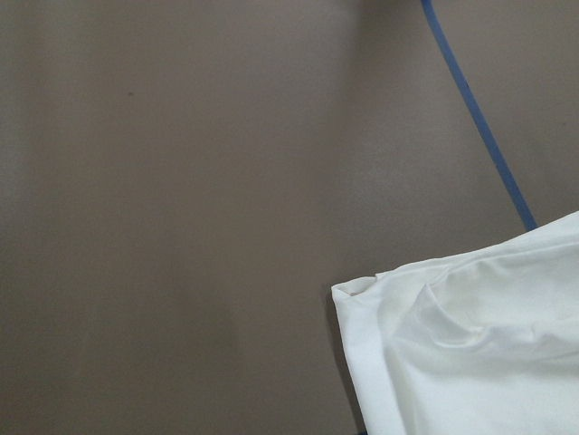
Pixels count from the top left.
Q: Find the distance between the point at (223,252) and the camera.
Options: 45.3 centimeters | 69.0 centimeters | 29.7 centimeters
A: 29.7 centimeters
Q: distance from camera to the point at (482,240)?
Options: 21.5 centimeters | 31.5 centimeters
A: 31.5 centimeters
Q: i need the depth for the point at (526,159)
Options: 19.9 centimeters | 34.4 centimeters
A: 34.4 centimeters
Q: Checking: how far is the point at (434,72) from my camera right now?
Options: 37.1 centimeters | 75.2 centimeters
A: 37.1 centimeters
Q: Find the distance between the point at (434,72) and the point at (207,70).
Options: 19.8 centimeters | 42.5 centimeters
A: 19.8 centimeters
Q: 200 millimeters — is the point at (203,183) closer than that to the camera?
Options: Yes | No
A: No
